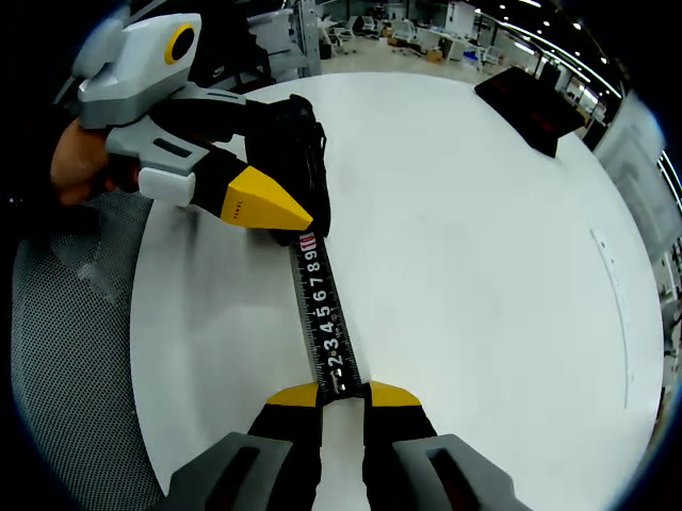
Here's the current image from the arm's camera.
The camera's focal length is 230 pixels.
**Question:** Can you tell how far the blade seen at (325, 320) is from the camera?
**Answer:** roughly 11.5 centimeters

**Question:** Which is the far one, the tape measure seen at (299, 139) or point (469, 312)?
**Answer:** point (469, 312)

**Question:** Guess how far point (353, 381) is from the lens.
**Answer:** roughly 10.5 centimeters

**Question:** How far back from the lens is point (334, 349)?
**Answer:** roughly 11.0 centimeters

